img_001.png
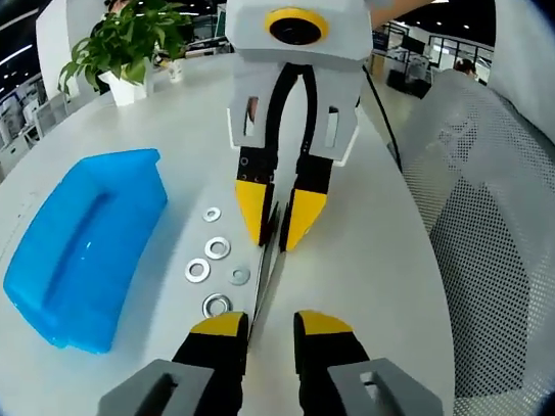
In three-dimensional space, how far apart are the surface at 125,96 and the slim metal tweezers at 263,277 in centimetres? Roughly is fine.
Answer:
65 cm
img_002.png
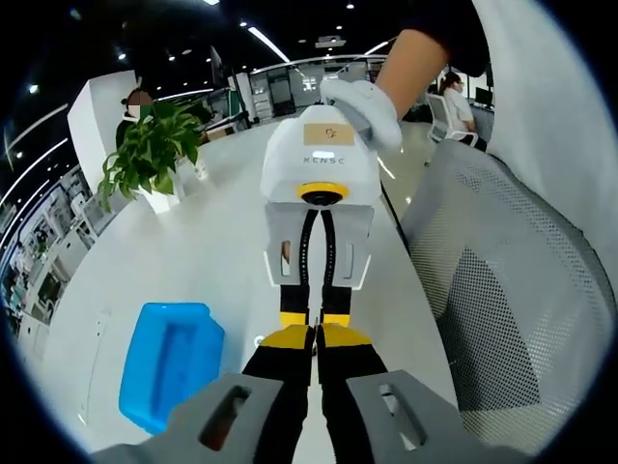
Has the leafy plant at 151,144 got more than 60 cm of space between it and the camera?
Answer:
no
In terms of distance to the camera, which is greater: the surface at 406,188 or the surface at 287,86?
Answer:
the surface at 287,86
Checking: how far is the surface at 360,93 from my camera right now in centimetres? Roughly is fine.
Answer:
9 cm
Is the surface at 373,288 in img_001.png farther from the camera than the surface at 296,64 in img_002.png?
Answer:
no
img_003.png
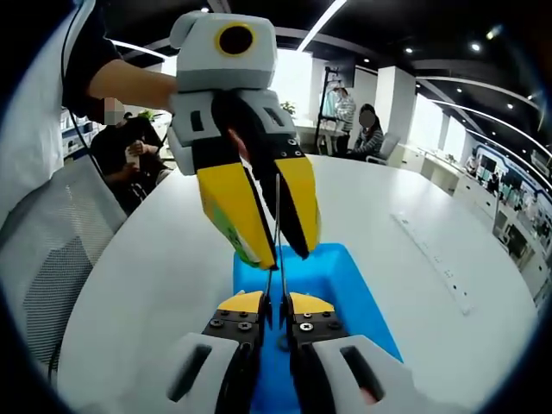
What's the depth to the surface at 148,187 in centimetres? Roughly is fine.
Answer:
79 cm
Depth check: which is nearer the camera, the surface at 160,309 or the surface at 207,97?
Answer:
the surface at 207,97
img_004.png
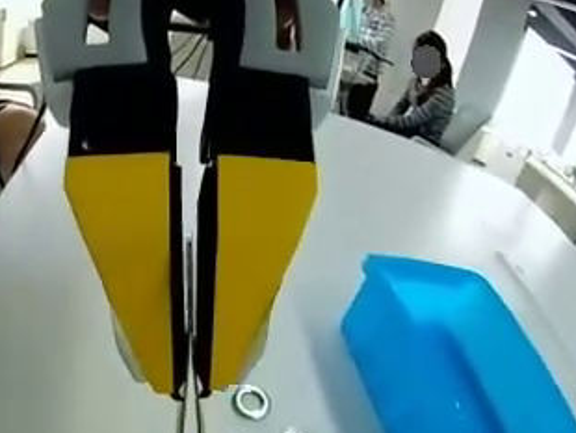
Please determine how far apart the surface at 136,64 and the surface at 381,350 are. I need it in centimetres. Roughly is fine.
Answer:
18 cm
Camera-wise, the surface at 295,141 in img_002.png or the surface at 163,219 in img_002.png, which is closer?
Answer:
the surface at 295,141 in img_002.png
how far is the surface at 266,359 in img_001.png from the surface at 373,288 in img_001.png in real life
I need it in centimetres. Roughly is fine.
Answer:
9 cm
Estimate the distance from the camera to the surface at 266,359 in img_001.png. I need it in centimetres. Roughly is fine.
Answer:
10 cm
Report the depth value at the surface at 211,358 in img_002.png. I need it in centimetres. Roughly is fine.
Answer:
17 cm
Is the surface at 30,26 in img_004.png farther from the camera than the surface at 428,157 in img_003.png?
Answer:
yes
